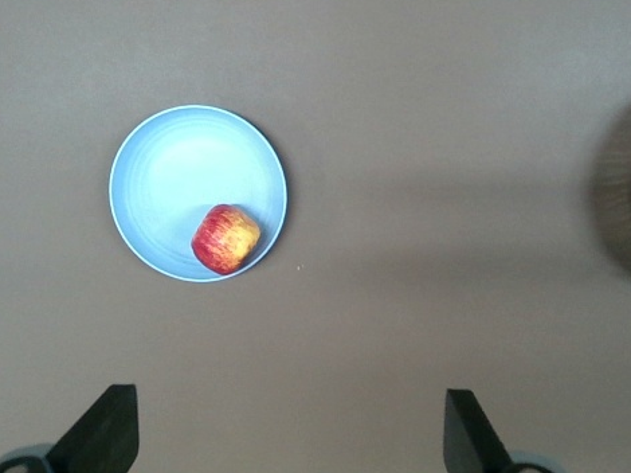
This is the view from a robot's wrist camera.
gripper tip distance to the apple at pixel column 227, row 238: 15.3 inches
